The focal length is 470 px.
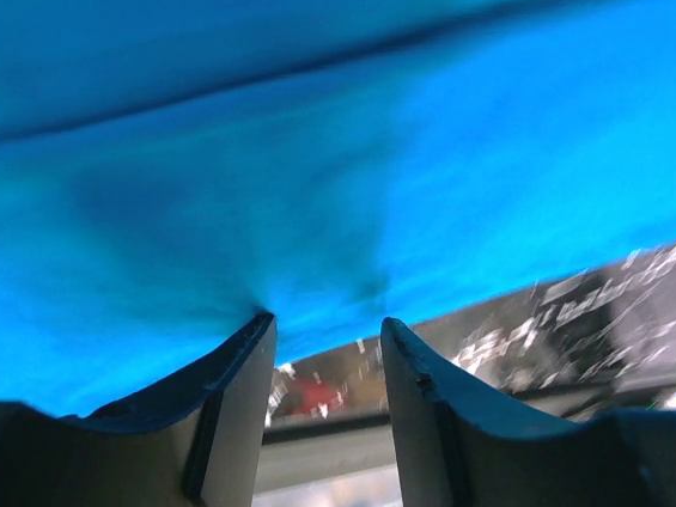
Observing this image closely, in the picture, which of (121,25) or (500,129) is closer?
(121,25)

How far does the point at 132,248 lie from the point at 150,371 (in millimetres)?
65

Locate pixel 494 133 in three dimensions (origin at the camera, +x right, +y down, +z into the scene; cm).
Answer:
(3.8, -3.0, 11.5)

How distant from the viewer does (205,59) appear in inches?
3.22

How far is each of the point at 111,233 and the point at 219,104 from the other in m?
0.041

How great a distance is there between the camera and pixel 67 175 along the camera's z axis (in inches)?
3.58

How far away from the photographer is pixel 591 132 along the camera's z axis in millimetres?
125

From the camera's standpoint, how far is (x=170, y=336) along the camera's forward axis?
0.145 meters

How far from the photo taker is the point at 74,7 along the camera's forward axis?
0.069m

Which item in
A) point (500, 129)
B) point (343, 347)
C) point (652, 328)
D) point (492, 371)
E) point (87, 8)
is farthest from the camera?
point (652, 328)

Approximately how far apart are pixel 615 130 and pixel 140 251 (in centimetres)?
12.9

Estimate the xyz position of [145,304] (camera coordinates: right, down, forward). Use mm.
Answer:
(-54, 14, 128)

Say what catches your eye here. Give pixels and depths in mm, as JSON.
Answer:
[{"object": "cloth", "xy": [306, 151], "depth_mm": 103}]

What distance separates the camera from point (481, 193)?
132mm

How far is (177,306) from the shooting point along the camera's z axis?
0.133 m

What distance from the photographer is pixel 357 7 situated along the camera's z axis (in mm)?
81

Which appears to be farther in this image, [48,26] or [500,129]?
[500,129]

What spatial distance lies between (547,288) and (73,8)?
192mm
